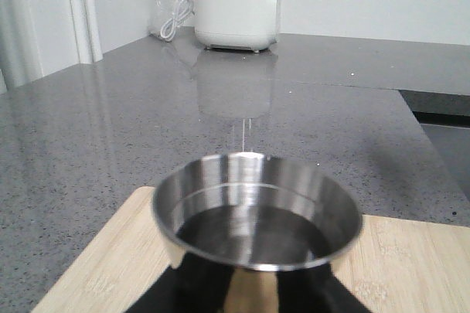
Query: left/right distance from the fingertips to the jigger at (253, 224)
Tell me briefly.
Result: That's 0.2 centimetres right.
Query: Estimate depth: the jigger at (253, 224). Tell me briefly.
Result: Close to 10.8 centimetres.
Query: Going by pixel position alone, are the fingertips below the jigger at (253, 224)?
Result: Yes.
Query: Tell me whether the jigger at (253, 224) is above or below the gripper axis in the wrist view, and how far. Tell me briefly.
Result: Roughly 1.9 centimetres up.
